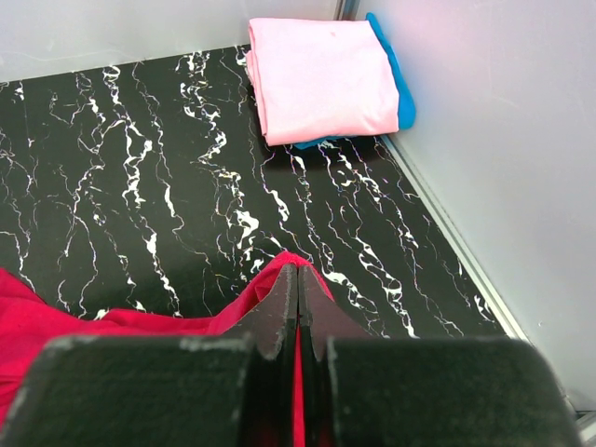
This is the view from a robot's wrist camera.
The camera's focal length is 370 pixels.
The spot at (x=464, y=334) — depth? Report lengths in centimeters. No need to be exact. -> 46 cm
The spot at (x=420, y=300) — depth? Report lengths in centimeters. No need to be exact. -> 48 cm
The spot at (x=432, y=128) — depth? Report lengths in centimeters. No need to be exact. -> 57 cm
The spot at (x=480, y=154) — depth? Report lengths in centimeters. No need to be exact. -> 50 cm
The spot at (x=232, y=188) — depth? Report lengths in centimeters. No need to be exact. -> 52 cm
